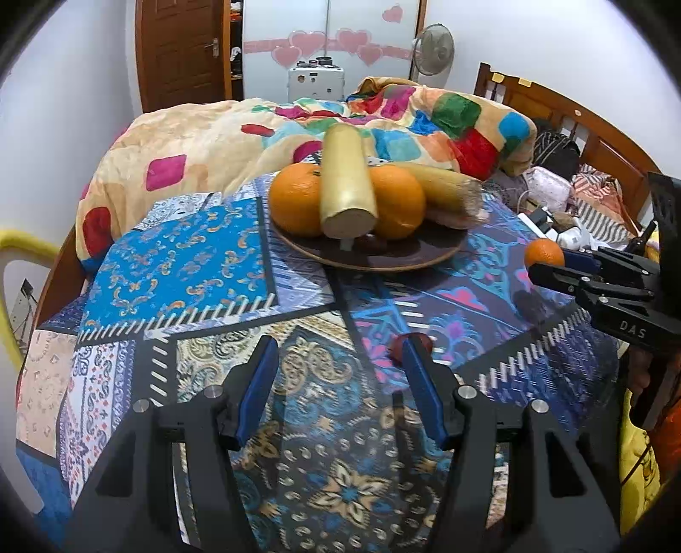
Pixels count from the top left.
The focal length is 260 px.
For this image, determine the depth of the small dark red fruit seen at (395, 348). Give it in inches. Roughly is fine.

About 6 inches

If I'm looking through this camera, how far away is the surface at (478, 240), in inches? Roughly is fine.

About 10 inches

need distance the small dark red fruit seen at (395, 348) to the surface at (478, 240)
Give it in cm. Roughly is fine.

About 17 centimetres

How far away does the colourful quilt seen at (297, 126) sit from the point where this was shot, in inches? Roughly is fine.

About 19 inches

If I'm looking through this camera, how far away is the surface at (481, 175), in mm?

About 564 millimetres

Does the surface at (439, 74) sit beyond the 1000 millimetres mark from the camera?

Yes

